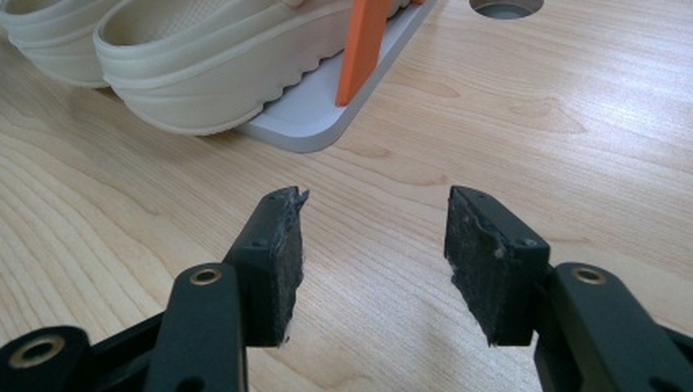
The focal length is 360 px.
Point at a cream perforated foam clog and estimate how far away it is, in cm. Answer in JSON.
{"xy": [203, 57], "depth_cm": 16.6}
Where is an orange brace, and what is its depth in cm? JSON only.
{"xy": [365, 36], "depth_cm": 18.5}
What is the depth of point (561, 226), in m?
0.153
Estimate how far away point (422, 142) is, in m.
0.191
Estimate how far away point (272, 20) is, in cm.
17.9
